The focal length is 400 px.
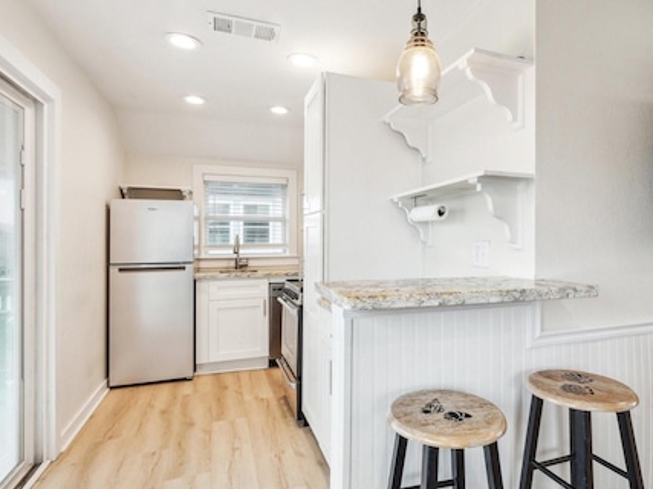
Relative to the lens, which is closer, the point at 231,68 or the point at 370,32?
the point at 370,32

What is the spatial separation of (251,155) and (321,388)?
2.86 m

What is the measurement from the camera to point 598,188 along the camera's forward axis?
1619mm

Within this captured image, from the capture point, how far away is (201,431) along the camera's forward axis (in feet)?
8.87

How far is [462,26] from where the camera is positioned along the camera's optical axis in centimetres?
206

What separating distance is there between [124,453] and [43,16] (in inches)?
95.3

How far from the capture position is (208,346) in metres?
3.82

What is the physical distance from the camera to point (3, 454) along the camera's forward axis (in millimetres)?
2138

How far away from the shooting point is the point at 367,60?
2.61 metres

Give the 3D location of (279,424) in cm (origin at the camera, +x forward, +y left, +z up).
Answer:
(277, 30, -122)

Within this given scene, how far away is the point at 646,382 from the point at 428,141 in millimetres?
1627

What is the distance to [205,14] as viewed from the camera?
2.17 meters

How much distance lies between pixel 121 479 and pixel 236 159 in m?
3.06

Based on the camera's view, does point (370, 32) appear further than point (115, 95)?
No

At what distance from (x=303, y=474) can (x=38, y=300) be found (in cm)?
171

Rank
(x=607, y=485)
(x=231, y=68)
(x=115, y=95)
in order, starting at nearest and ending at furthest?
1. (x=607, y=485)
2. (x=231, y=68)
3. (x=115, y=95)

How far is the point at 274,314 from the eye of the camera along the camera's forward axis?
156 inches

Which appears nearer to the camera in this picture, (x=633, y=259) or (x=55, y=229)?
(x=633, y=259)

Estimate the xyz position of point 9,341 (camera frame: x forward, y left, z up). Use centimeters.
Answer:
(220, 156, -49)

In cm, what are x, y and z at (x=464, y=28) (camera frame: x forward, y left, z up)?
(205, -74, 114)

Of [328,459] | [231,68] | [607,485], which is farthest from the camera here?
[231,68]

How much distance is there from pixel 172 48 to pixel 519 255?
2339 millimetres

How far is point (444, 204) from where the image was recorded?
7.14ft
